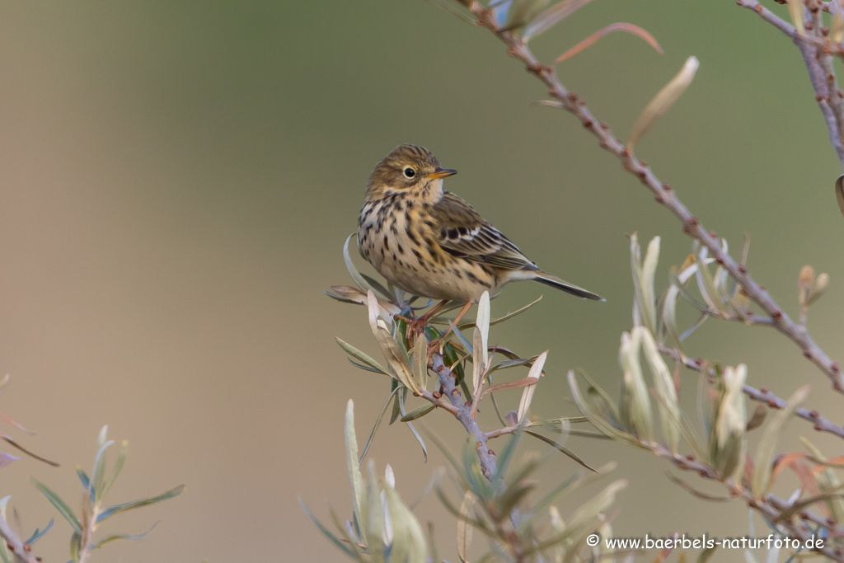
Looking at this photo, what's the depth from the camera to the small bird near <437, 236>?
54.1 centimeters
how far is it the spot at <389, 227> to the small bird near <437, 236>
2.3 centimeters
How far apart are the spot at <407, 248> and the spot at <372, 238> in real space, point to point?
1.7 centimeters
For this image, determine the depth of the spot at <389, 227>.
53.4 centimeters
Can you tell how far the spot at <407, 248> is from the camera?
52.5 centimeters
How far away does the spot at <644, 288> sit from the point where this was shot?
29.2 centimeters
